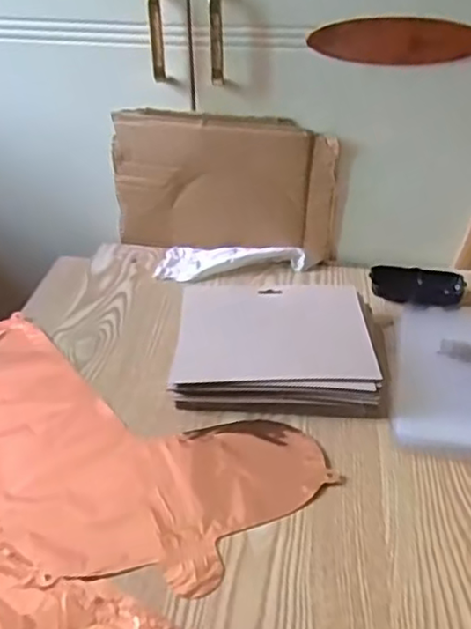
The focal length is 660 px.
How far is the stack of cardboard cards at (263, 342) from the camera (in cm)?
67.7
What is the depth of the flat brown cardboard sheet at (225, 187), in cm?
83.4
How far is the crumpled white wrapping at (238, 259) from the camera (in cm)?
83.7
